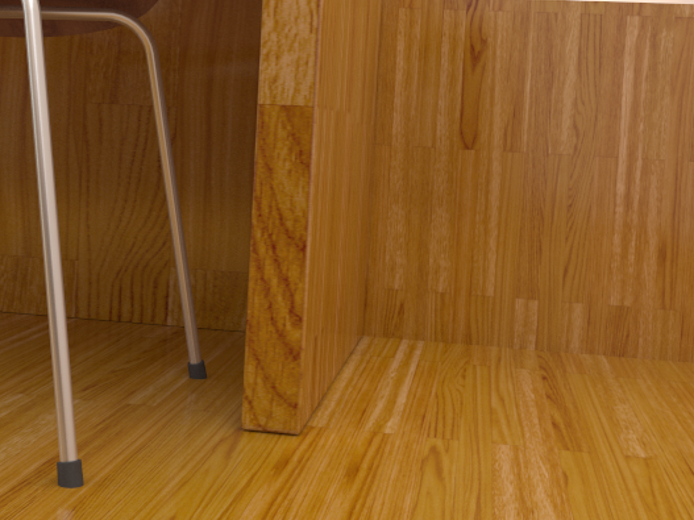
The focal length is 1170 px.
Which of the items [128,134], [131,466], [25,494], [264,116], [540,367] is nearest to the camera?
[25,494]

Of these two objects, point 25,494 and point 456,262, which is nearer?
point 25,494

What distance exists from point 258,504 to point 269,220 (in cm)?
25

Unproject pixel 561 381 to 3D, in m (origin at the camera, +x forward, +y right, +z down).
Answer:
(1.24, 0.22, 0.13)

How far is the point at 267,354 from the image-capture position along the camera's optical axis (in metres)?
0.95

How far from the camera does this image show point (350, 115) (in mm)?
1155

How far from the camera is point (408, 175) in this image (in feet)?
4.64

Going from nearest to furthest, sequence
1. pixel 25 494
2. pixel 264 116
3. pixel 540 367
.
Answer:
1. pixel 25 494
2. pixel 264 116
3. pixel 540 367

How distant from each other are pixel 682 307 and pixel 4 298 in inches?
32.4

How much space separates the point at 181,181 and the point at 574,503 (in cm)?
73

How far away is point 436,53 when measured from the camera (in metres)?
1.39

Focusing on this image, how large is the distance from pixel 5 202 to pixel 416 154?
1.68ft

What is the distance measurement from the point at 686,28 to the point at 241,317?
62 centimetres

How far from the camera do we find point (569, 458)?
944mm

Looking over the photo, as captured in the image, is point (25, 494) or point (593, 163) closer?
point (25, 494)

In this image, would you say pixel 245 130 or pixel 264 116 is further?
pixel 245 130

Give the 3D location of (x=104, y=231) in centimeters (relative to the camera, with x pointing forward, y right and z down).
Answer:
(142, -30, -4)

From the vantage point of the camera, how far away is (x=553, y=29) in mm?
1376

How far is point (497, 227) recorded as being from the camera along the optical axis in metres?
1.41

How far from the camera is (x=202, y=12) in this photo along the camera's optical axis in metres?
1.38

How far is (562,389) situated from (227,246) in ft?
1.45

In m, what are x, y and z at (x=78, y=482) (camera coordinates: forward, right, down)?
(0.79, -0.18, 0.15)

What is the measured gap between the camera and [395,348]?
137cm
